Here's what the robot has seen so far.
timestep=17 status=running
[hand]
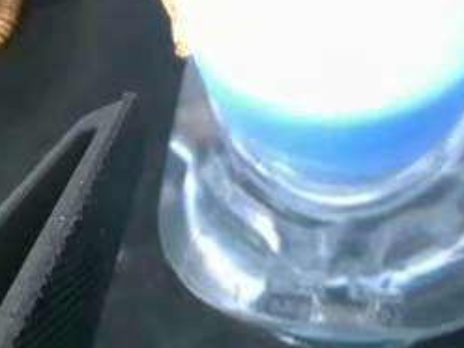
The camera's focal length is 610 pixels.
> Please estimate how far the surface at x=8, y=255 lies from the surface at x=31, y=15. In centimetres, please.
19.3
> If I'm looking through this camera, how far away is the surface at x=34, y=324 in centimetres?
8.5
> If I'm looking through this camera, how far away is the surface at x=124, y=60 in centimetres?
25.0
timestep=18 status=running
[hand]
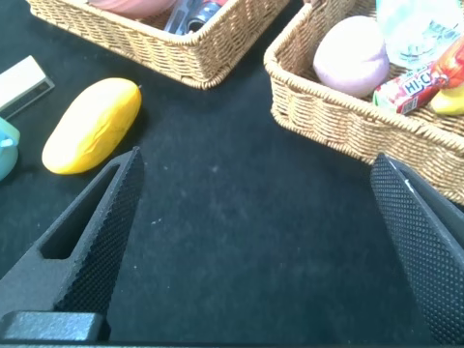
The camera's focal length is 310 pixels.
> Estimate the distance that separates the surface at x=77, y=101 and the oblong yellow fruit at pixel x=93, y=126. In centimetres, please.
3.9
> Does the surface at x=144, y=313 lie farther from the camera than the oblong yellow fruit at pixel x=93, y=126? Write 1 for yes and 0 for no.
0
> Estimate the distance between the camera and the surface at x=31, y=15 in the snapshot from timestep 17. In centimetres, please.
26.5
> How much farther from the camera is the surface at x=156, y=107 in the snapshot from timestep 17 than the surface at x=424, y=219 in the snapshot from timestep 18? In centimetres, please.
15.2
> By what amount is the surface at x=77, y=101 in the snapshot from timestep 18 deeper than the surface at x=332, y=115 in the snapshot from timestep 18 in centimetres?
7.2
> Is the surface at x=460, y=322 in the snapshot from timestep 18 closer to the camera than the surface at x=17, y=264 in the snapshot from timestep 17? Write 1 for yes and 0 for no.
1
